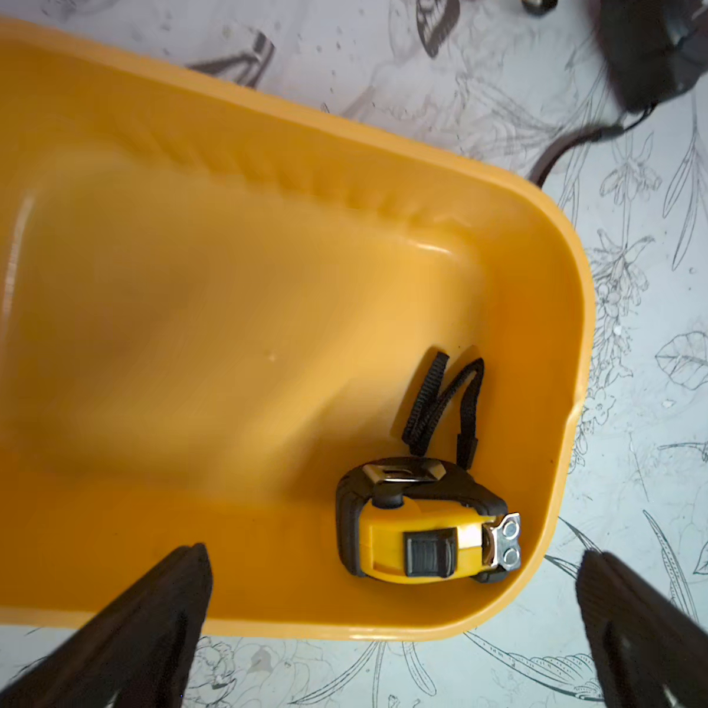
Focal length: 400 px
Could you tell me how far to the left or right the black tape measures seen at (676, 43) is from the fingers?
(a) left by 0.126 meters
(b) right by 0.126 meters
b
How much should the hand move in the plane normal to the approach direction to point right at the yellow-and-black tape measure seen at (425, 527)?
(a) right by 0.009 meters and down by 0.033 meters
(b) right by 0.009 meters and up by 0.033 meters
a
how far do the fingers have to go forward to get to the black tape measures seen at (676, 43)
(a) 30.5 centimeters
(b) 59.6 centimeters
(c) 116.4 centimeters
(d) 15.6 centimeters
d
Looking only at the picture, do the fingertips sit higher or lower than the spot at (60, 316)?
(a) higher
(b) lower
b
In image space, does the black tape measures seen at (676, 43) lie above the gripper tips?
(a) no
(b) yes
b
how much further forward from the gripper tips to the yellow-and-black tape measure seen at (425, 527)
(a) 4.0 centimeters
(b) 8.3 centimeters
a
